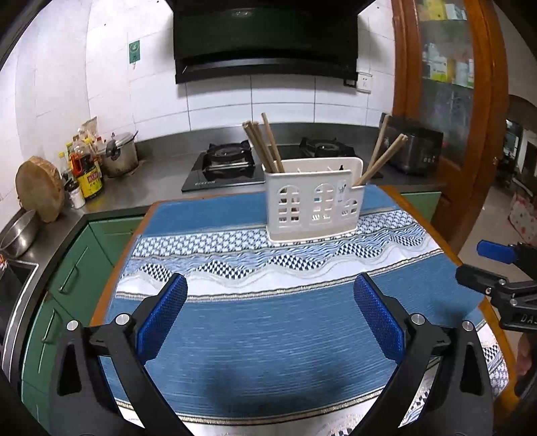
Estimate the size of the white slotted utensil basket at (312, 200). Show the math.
Real size ≈ 15.5 cm
Opposite edges: (313, 158), (317, 238)
Size in the image = √((317 − 313)² + (238 − 158)²) = 80 px
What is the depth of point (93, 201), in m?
0.63
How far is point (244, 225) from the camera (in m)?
0.45
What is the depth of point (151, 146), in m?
0.94
